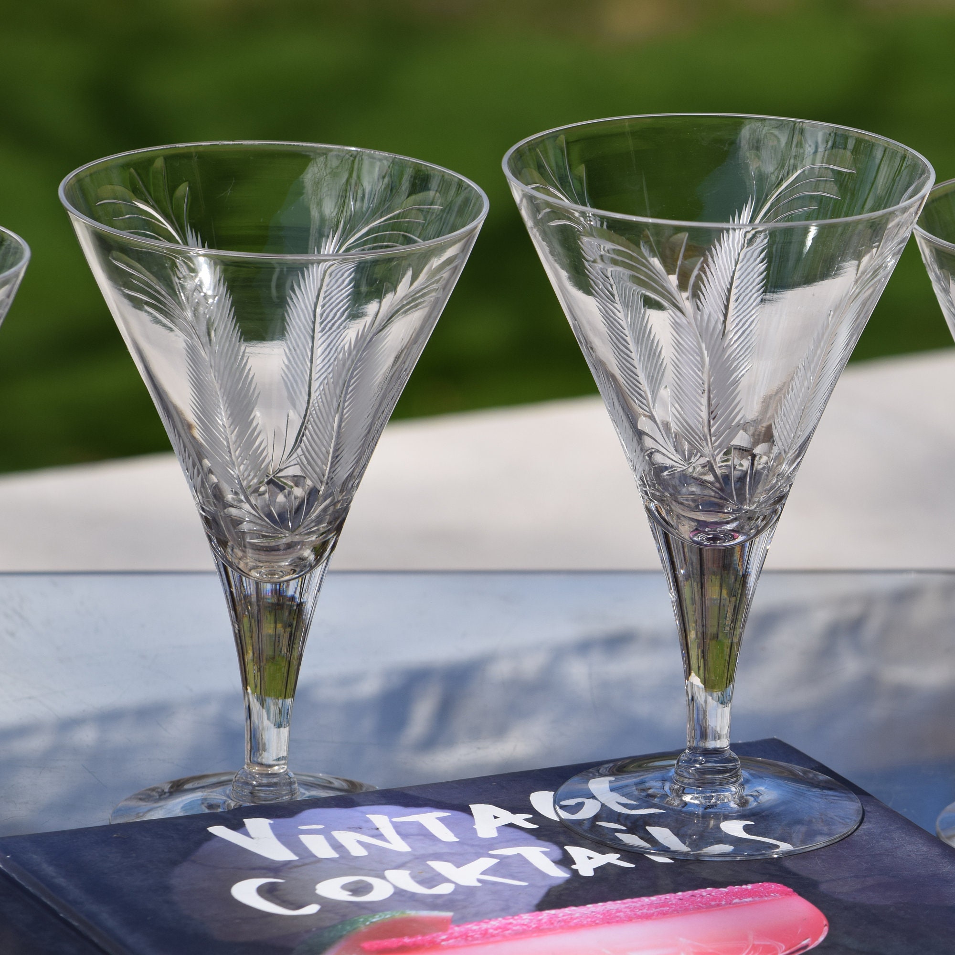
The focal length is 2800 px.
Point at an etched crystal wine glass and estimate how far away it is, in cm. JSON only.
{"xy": [715, 401], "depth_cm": 57.3}
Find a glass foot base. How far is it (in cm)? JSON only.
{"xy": [716, 825], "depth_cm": 58.3}
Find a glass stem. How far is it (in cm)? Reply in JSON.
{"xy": [709, 653], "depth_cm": 60.8}
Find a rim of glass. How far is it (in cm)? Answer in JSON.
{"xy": [718, 225], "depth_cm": 53.6}
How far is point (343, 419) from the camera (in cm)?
58.1
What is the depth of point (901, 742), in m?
0.66
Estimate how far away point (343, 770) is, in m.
0.63
